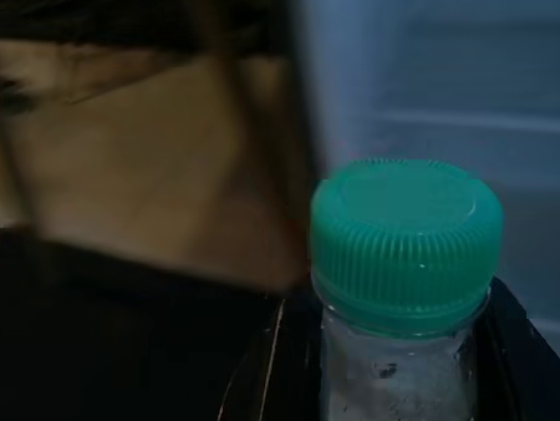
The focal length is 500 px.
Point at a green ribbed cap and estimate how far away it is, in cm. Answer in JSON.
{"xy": [406, 231], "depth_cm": 6.9}
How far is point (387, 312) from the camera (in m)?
0.071
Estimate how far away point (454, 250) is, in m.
0.068
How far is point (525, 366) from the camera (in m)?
0.071
